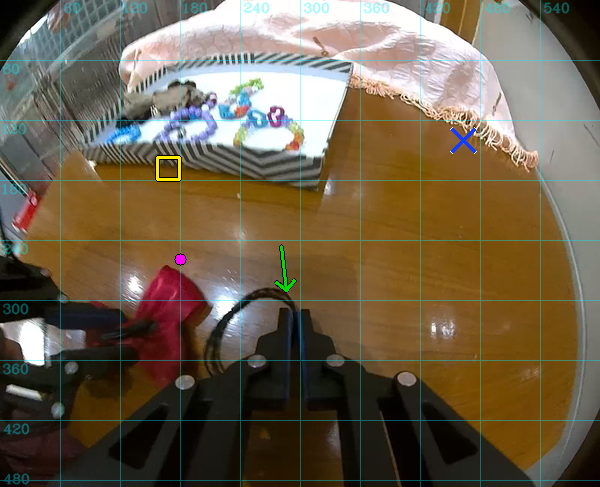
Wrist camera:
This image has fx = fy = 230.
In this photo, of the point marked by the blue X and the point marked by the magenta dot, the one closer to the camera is the point marked by the magenta dot.
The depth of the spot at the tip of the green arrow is 14.2 cm.
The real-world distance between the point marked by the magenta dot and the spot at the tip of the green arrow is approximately 7.9 cm.
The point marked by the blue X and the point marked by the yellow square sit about 35.9 cm from each other.
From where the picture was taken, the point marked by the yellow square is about 19.2 cm away.
